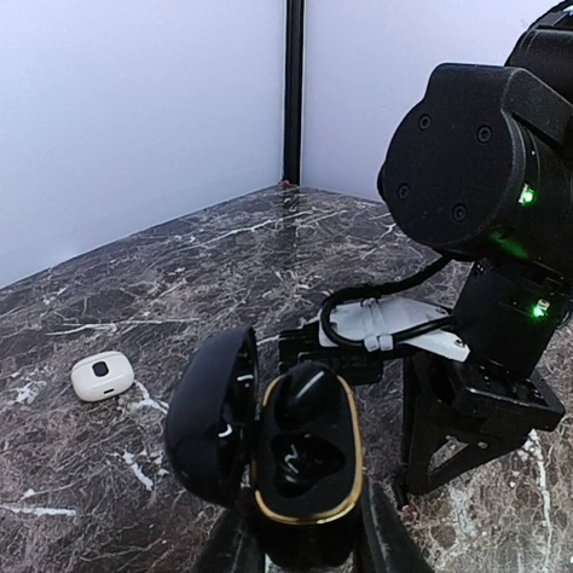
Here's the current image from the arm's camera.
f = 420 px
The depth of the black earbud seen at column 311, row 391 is 4 in.
